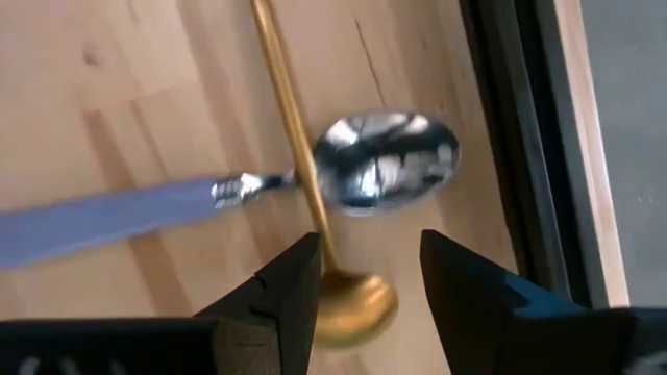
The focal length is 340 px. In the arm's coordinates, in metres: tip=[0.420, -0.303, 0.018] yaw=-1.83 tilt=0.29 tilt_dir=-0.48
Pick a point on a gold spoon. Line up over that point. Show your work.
Gold spoon: at (357, 296)
Spot straight below the gripper: (362, 231)
Offset right in the image ≈ -0.003 m
Offset up in the image ≈ -0.024 m
Image right, in the arm's axes = (cos(yaw), sin(yaw)) = (cos(-1.83), sin(-1.83)) = (-0.256, -0.967)
Image up, in the arm's axes = (-sin(yaw), cos(yaw)) = (0.967, -0.256)
Move = offset right · image right + offset up · image up = -0.003 · (-0.256, -0.967) + (-0.024) · (0.967, -0.256) = (-0.022, 0.009) m
New position = tip + move = (0.420, -0.303) + (-0.022, 0.009) = (0.398, -0.294) m
Length of the move = √((-0.022)² + 0.009²) = 0.024 m
Lined up before the move (within 0.02 m)? 0.024 ≥ 0.02, so no
